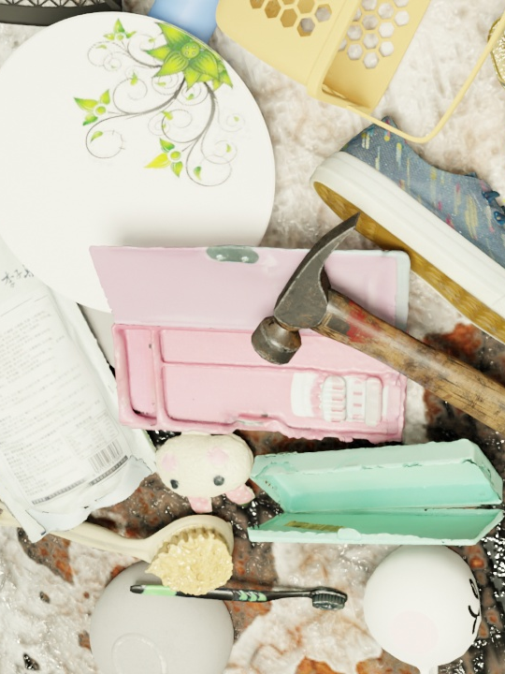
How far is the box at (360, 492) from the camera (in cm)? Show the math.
Edges: (251, 479), (501, 479)
Physical size ≈ 18.7 cm
Size in pixels = 501 - 251 = 250 px
Focal length ≈ 860 px
Depth = focal length * physical size / size in pixels = 860 * 18.7 / 250 = 64.3 cm
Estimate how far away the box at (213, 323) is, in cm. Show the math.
Edges: (101, 287), (409, 295)
Physical size ≈ 23.5 cm
Size in pixels = sqrt((409 - 101)^2 + (295 - 287)^2) = 308 px
Depth = focal length * physical size / size in pixels = 860 * 23.5 / 308 = 65.6 cm
